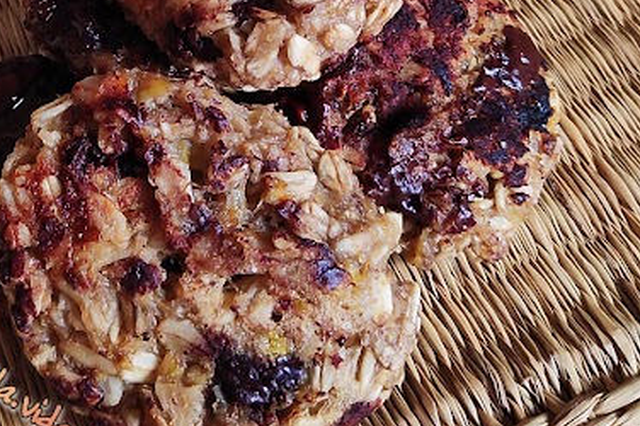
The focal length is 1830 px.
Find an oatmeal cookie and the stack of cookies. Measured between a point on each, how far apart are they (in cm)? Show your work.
Oatmeal cookie: at (198, 275), depth ≈ 32.8 cm
Stack of cookies: at (242, 130), depth ≈ 33.7 cm
Offset in the image plane ≈ 2.6 cm
Depth offset = 33.7 - 32.8 = 0.9 cm
Total distance = sqrt(offset in the image plane^2 + depth offset^2) = sqrt(2.6^2 + 0.9^2) = 2.8 cm
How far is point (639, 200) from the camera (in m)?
0.37
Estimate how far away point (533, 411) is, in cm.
34.6
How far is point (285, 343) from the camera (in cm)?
32.5
